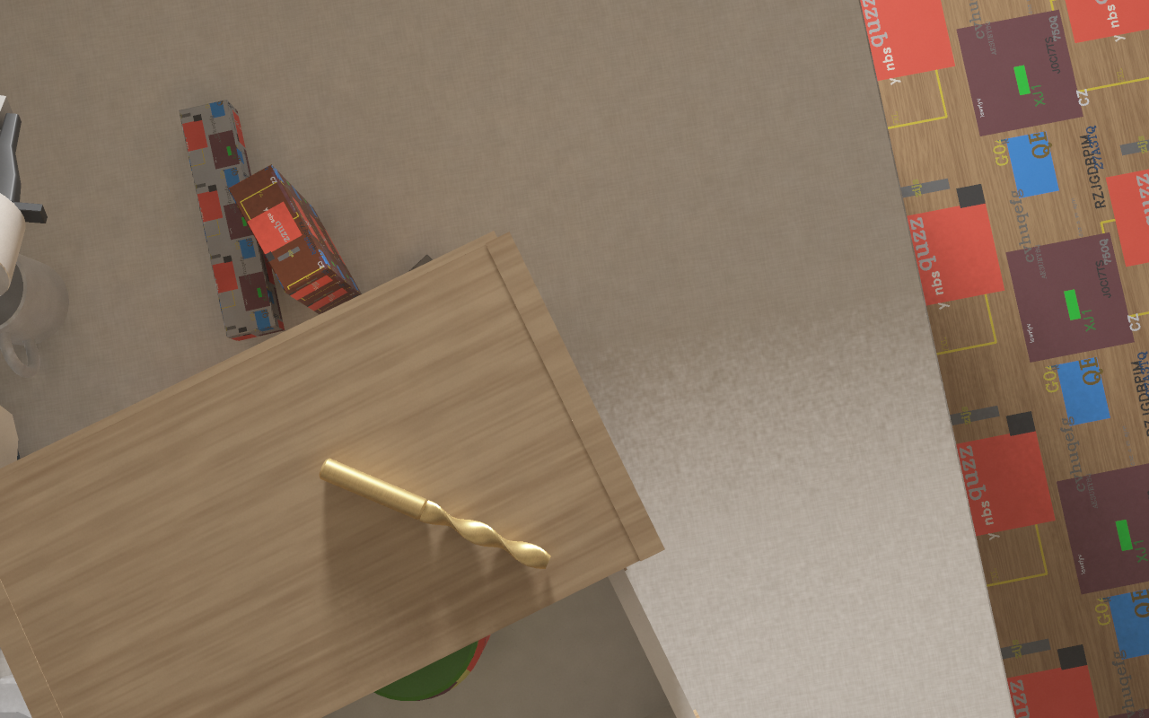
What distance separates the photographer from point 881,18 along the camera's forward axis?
218.5 centimetres

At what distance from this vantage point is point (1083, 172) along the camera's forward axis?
2.167 metres

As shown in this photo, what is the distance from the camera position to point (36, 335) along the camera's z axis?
49.98 inches

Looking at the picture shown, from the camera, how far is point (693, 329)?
130.1 centimetres

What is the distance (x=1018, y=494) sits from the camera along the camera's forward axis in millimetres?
2127

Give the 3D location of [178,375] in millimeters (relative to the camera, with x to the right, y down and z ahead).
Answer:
(-357, 15, 1296)

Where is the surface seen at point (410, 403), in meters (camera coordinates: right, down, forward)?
(-0.071, 0.019, 0.628)

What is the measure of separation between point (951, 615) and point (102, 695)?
0.858 meters

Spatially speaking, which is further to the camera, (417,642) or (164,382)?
(164,382)

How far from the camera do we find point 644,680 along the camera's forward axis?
74.4cm

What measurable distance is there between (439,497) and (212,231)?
712 mm

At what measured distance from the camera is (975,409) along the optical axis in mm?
2137

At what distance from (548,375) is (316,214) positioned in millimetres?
721

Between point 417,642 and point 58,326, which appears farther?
point 58,326

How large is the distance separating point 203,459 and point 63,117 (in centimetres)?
80.0

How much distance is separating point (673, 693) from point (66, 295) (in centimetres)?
84.3

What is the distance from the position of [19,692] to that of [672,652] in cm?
56.7

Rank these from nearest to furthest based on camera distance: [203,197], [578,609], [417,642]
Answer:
[417,642] → [578,609] → [203,197]

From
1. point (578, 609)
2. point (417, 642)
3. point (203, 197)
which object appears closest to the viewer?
point (417, 642)

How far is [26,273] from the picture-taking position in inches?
47.48

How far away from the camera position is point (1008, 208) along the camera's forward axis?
2162 mm

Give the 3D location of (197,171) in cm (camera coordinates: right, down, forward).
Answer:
(-33.2, -16.5, 126.9)
